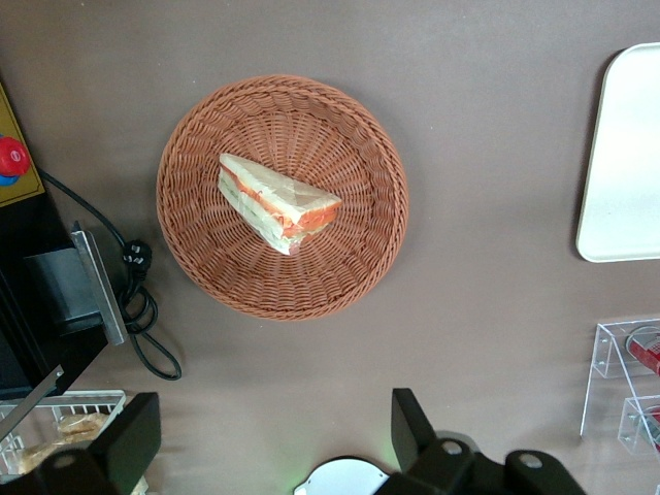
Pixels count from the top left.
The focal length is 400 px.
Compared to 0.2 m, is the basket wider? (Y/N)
Y

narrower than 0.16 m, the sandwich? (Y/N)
Y

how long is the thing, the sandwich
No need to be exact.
0.13 m

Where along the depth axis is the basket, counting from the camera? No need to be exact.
0.48 m

